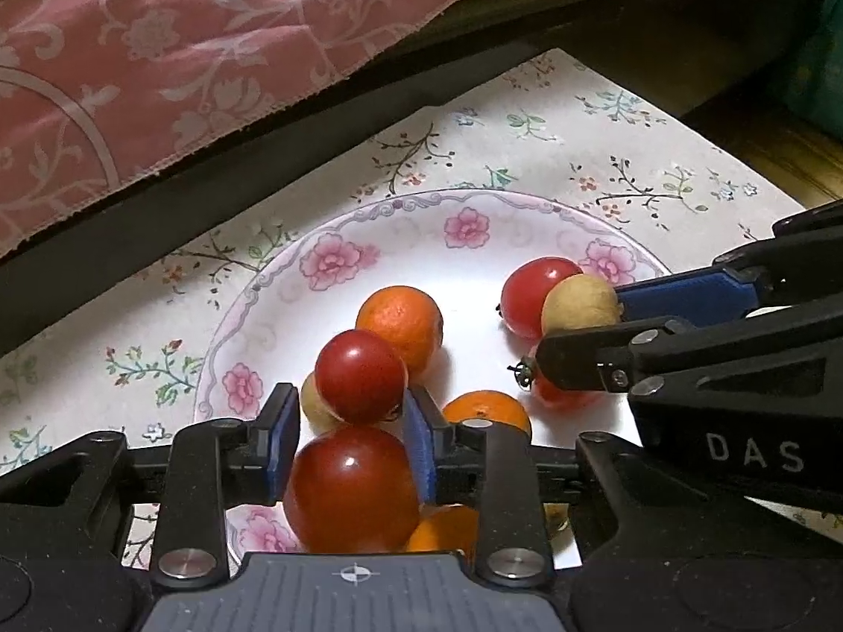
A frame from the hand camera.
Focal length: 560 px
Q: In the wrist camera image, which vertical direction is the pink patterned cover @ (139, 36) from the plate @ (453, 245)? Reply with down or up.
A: up
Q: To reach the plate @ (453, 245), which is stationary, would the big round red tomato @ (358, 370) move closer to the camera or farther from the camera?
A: farther
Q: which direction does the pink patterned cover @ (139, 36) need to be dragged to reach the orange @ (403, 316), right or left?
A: right
